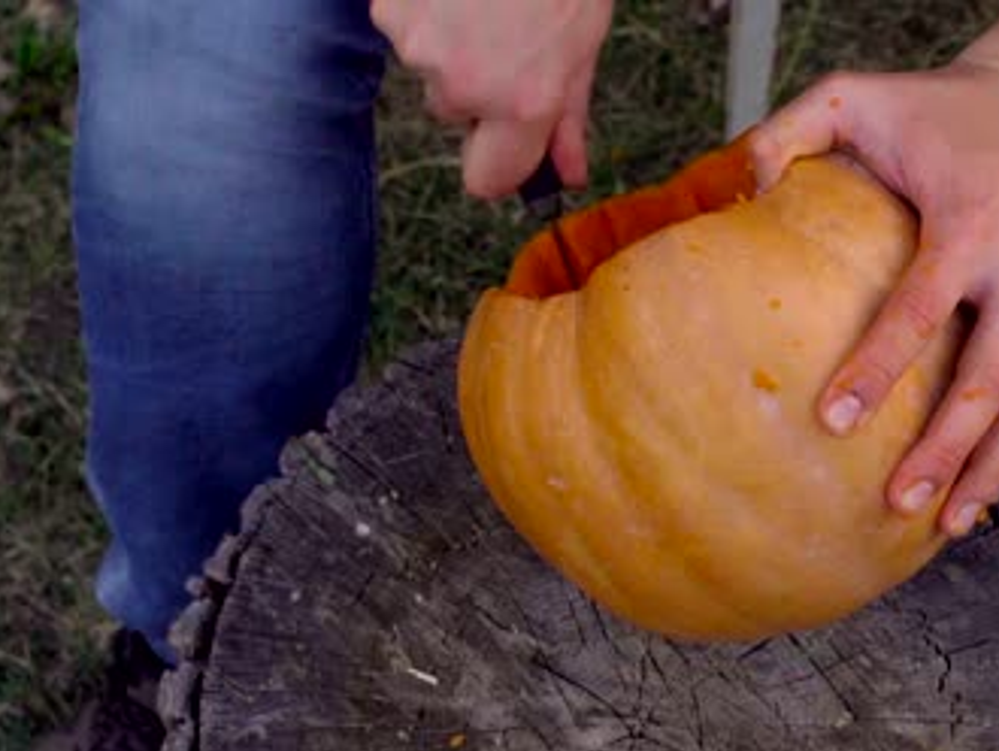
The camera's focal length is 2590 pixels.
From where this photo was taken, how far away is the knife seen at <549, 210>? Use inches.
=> 47.4
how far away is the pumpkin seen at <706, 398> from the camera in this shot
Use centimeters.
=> 106.6
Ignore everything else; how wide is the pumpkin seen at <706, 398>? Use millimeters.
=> 203
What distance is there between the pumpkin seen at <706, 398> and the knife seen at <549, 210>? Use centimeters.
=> 17.7
